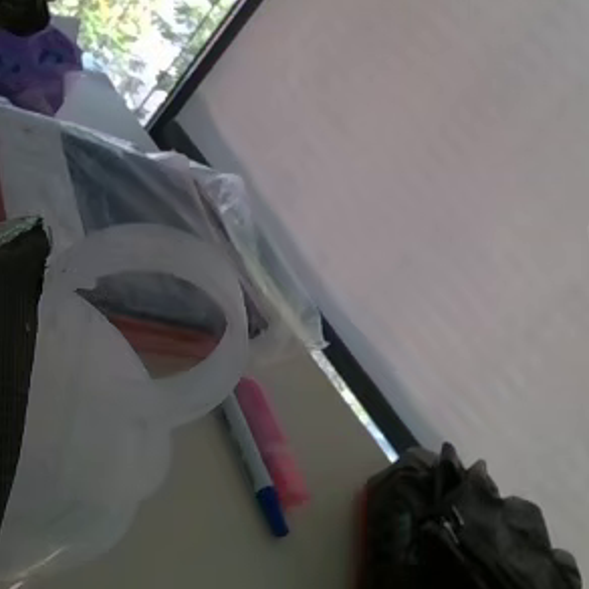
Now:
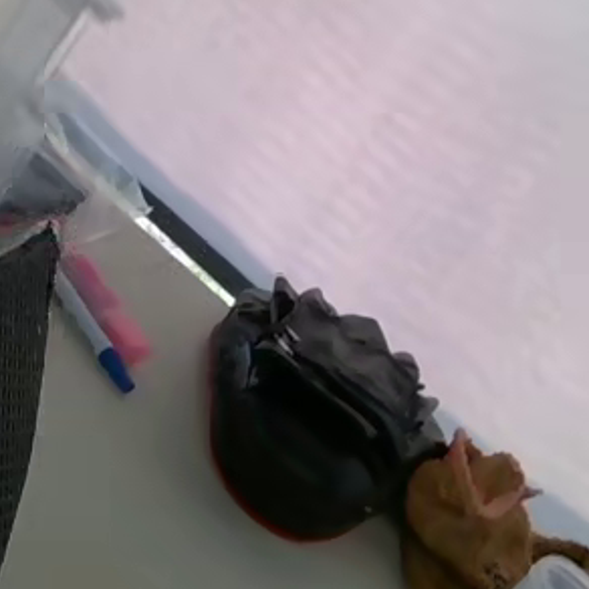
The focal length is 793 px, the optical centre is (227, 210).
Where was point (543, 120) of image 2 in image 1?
out of view
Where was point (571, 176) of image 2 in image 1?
out of view
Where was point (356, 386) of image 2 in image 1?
out of view
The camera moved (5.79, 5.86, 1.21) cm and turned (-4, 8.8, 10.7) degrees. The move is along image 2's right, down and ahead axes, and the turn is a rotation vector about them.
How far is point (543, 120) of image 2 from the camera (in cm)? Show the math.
Match in image 1: out of view, so can't triangulate
Depth by eye ≈ 69.1 cm
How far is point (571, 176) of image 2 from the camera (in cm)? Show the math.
Match in image 1: out of view, so can't triangulate
Depth by eye ≈ 68.8 cm
